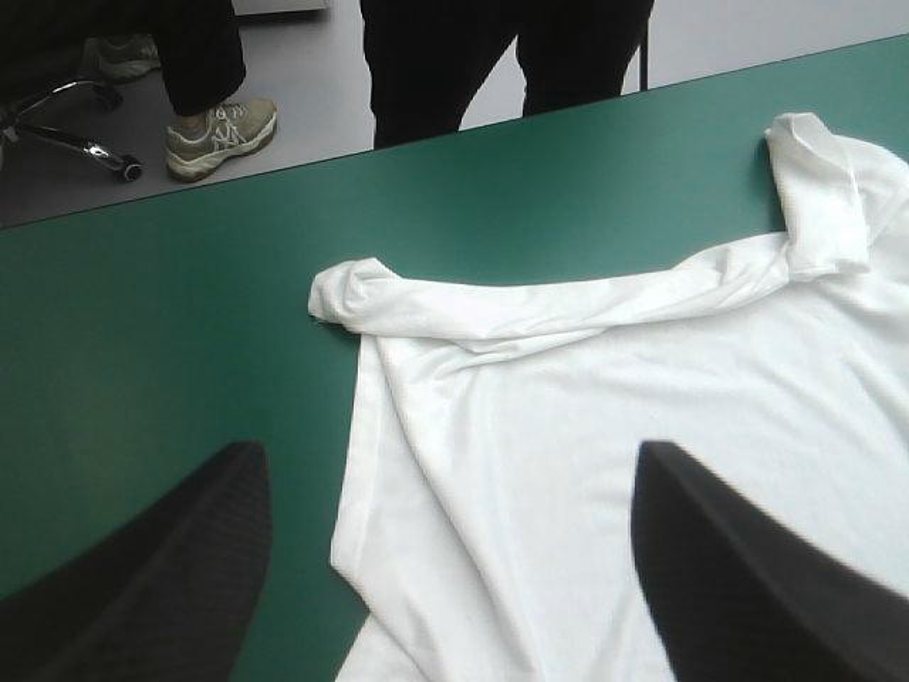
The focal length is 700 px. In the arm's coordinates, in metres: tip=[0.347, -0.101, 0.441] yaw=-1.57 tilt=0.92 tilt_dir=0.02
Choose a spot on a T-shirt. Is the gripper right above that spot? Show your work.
T-shirt: pixel (612, 412)
Going straight down, the gripper lands at: (477, 673)
Offset right in the image ≈ 0.104 m
Offset up in the image ≈ 0.163 m
Image right, in the arm's axes = (cos(yaw), sin(yaw)) = (cos(-1.57), sin(-1.57)) = (0.001, -1.000)
Image up, in the arm's axes = (-sin(yaw), cos(yaw)) = (1.000, 0.001)
Move = offset right × image right + offset up × image up = 0.104 × (0.001, -1.000) + 0.163 × (1.000, 0.001) = (0.163, -0.104) m
Goal = tip + move = (0.347, -0.101) + (0.163, -0.104) = (0.510, -0.205) m
Length of the move = √(0.163² + (-0.104)²) = 0.193 m
Lined up (within 0.02 m)? 0.193 ≥ 0.02, so no
